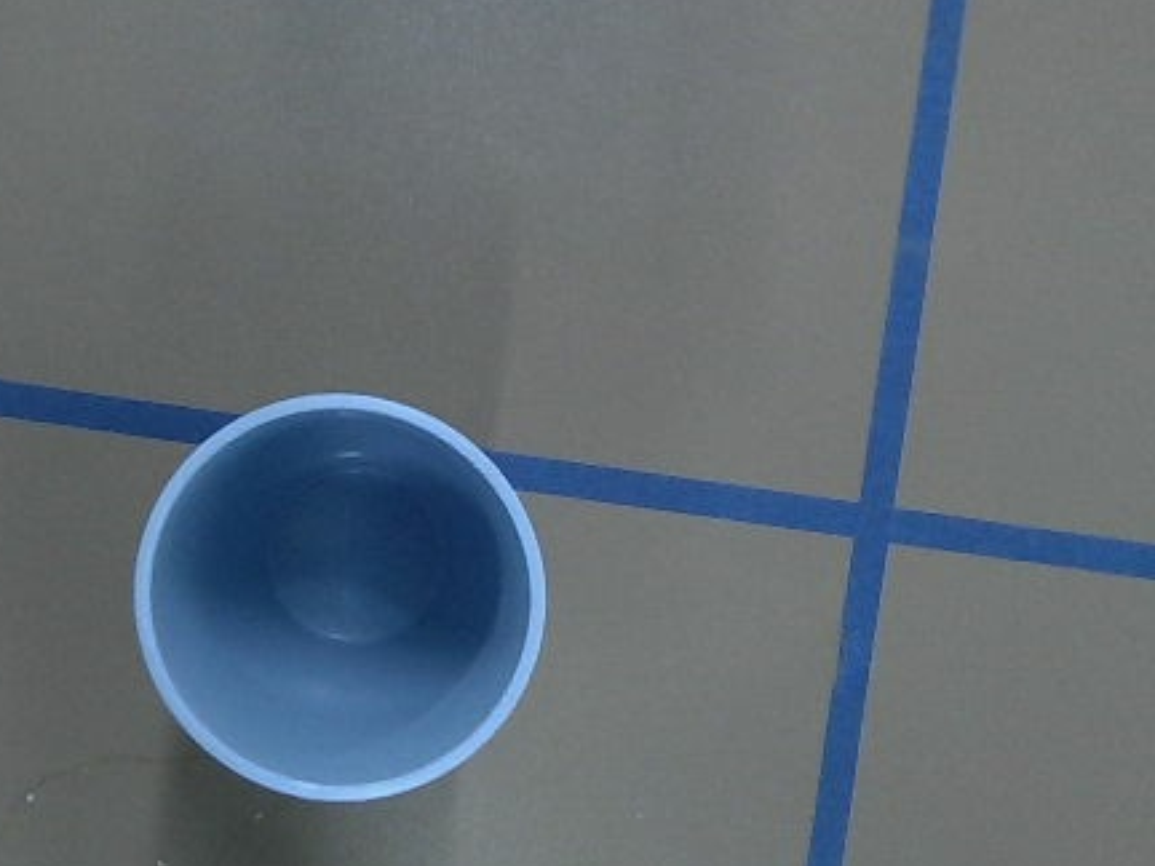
What does the cup at 338,594 measure across?
Options: 5 in | 3 in
3 in

